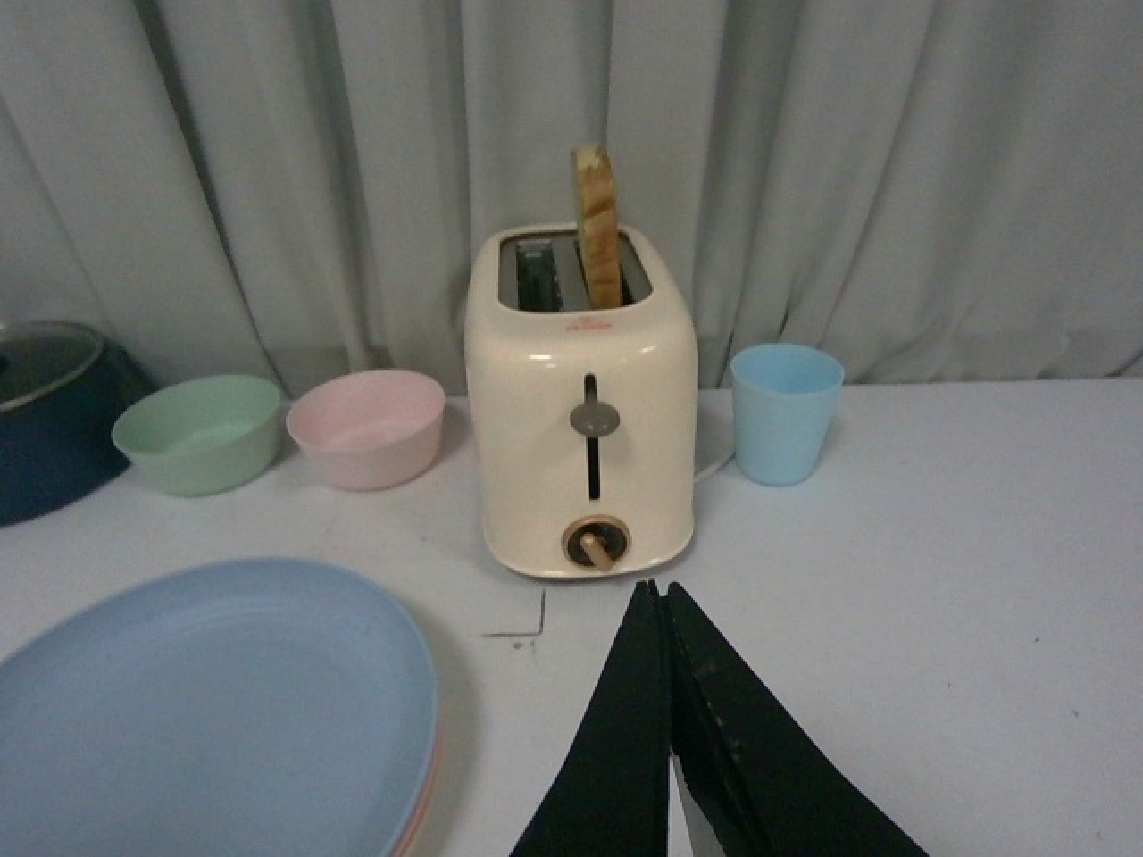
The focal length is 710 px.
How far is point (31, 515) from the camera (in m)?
0.521
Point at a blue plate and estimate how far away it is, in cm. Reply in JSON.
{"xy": [240, 706], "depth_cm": 36.3}
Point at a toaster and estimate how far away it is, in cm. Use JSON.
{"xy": [581, 391], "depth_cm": 36.3}
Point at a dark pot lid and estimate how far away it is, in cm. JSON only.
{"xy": [45, 356], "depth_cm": 53.1}
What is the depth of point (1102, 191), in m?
0.522
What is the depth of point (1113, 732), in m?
0.345
